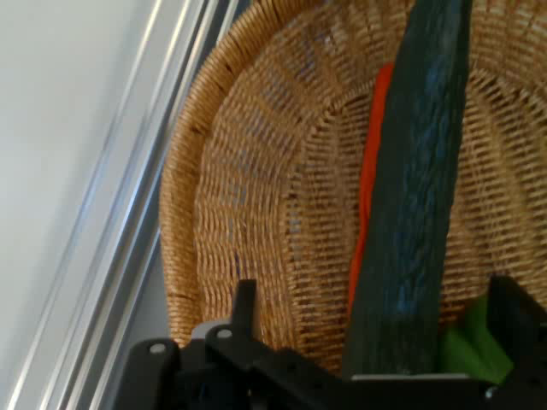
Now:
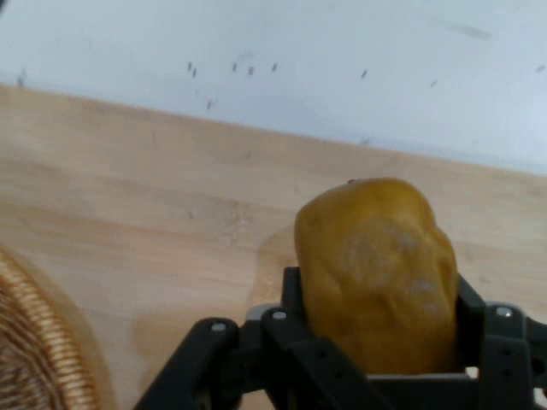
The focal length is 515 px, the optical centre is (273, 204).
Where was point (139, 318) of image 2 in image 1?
out of view
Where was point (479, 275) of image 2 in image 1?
out of view
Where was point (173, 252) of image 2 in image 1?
out of view
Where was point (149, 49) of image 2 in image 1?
out of view
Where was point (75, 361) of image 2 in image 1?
out of view
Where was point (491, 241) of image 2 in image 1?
out of view
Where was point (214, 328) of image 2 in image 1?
on the gripper
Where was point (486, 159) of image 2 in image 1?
out of view
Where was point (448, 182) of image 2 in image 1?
out of view
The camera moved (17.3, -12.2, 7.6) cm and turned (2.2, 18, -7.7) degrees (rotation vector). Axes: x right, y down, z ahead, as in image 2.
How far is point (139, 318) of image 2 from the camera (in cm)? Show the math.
In image 1: out of view, so can't triangulate
Depth by eye ≈ 27.2 cm
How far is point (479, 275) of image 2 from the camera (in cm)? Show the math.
In image 1: out of view, so can't triangulate
Depth by eye ≈ 27.0 cm
